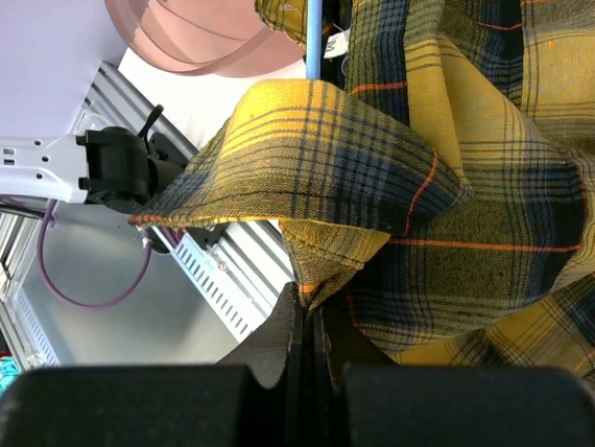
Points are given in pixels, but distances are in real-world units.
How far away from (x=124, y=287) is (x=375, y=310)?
587 mm

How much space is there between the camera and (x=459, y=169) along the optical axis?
12.8 centimetres

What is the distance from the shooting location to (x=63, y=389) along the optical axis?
1.33 inches

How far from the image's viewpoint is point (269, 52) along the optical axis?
0.422 m

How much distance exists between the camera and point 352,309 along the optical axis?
135 mm

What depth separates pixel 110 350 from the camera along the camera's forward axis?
647mm

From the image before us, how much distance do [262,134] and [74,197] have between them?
38.6 centimetres

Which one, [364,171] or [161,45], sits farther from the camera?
[161,45]

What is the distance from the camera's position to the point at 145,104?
64.0 cm

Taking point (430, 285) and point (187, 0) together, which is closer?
point (430, 285)

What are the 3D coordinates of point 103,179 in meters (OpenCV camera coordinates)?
(-0.204, -0.046, 0.438)

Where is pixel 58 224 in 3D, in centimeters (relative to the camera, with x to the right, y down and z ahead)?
(-43.6, 0.1, 75.9)

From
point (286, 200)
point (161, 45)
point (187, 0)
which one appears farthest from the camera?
point (187, 0)

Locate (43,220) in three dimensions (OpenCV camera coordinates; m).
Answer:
(-0.461, -0.004, 0.754)

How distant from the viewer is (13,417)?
3.3 cm

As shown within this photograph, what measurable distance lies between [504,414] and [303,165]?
80 millimetres

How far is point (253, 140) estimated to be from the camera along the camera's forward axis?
11.1 centimetres

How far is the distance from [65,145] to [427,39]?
394 millimetres

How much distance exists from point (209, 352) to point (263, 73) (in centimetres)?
35.5

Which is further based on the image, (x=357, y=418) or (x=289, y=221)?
(x=289, y=221)

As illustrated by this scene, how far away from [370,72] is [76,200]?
0.382 metres

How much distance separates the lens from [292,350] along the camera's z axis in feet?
0.283

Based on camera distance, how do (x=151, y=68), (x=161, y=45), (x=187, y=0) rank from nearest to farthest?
(x=161, y=45)
(x=187, y=0)
(x=151, y=68)
